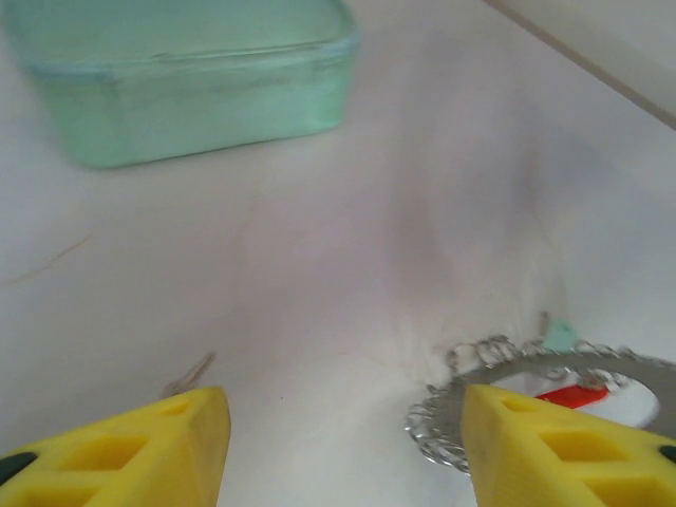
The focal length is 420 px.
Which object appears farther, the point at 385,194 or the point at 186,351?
the point at 385,194

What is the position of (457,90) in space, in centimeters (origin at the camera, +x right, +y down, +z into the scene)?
(13.8, -18.9, 48.0)

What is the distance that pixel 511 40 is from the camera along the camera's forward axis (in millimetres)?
579

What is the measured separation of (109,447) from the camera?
0.239 feet

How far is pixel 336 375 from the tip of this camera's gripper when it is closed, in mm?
178

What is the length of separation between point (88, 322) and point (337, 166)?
22.9cm

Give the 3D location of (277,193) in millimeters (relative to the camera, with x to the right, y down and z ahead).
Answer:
(-51, -49, 343)

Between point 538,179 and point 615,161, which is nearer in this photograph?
point 538,179

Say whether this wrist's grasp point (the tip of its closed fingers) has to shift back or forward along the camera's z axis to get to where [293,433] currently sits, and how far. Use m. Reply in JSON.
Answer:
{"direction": "forward", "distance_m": 0.148}

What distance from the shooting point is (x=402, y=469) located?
241 millimetres

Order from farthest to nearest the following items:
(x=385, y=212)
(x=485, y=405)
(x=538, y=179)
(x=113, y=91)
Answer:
1. (x=538, y=179)
2. (x=385, y=212)
3. (x=113, y=91)
4. (x=485, y=405)

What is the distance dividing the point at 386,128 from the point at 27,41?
29.0 centimetres

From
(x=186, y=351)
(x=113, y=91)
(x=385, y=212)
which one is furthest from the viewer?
(x=385, y=212)

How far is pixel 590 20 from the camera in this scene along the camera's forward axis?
23.42 inches

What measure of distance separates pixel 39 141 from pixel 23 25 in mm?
94

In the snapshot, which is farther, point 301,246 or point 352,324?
point 301,246

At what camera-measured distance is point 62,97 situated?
0.275 meters

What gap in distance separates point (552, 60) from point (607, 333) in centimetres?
41.9

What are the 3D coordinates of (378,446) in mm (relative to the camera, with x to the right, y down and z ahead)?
(24, 115, 246)

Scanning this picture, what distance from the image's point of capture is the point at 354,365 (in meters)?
0.272

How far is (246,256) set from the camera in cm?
30.4

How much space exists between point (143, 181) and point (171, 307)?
0.383 ft

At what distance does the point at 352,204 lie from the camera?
351 mm

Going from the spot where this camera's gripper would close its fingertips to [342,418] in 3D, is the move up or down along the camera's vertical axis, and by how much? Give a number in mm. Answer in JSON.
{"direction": "down", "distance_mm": 66}

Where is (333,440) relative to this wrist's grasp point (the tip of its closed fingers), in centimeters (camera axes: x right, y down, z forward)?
(-0.5, 7.6, 15.0)

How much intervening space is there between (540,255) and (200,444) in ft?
1.130

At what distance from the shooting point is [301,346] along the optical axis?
272mm
